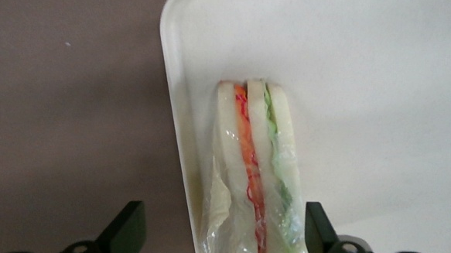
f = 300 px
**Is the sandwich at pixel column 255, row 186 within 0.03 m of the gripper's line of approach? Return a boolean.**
True

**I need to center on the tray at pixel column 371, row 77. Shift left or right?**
The answer is right.

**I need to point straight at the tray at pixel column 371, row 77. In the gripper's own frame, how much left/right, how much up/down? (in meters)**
Move 0.104 m right and 0.067 m up.

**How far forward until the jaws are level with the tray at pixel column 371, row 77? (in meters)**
0.071 m forward.

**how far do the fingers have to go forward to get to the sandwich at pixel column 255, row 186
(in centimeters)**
About 1.6 cm.

